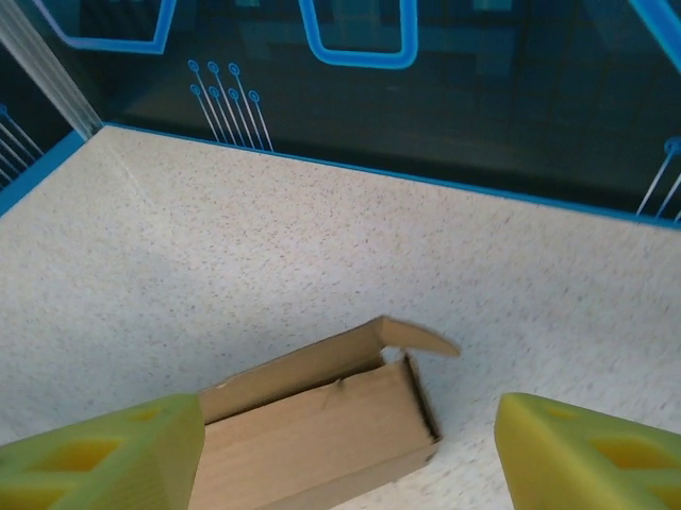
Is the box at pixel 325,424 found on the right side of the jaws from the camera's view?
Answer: No.
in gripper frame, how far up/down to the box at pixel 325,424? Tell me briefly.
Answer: Move the gripper 4.4 in down.
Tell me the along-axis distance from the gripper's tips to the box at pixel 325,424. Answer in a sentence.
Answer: The remaining forward travel before the fingers are even with the box at pixel 325,424 is 3.8 in.
